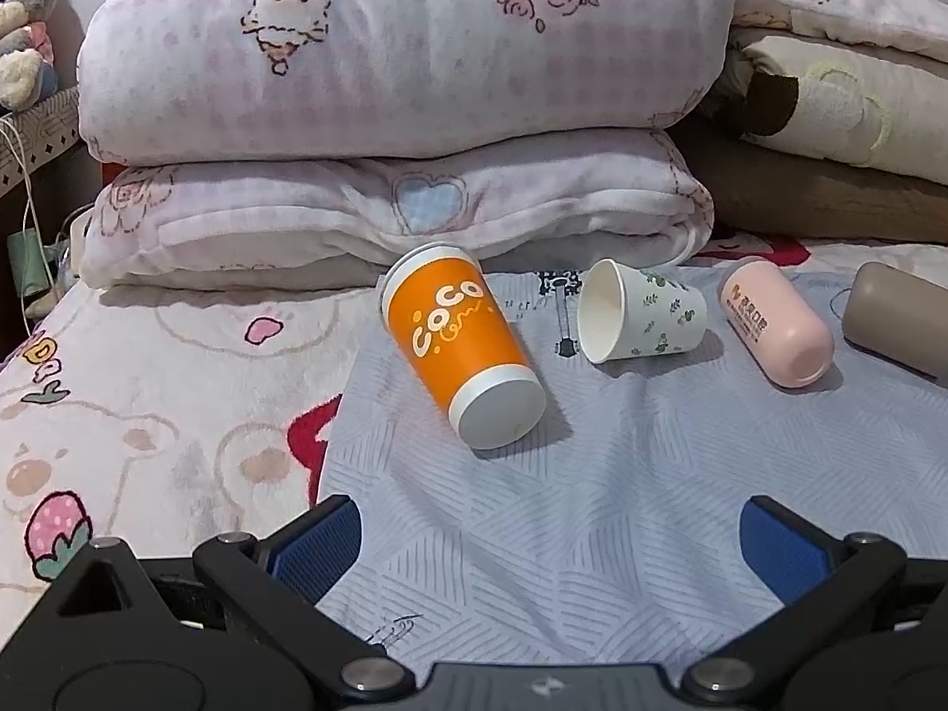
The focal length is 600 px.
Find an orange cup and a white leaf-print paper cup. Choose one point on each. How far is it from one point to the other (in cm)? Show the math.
Orange cup: pixel (440, 309), depth ≈ 36.9 cm
White leaf-print paper cup: pixel (631, 313), depth ≈ 39.1 cm
Offset in the image plane ≈ 12.2 cm
Depth offset = 39.1 − 36.9 = 2.2 cm
Straight-line distance = √(offset in the image plane² + depth offset²) = √(12.2² + 2.2²) = 12.4 cm
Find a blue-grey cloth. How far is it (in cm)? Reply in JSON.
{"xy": [587, 541], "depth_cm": 30.1}
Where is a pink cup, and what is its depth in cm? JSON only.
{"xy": [769, 313], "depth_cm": 41.1}
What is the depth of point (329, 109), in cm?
42.8
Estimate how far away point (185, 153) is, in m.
0.429
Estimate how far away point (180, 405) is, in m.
0.391
